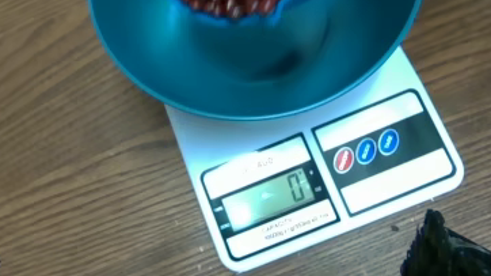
To line up with the white scale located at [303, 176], the gripper must shift right.
To line up with the blue bowl located at [259, 72], the gripper must shift right.
The blue bowl located at [259, 72] has a depth from the camera of 11 inches.
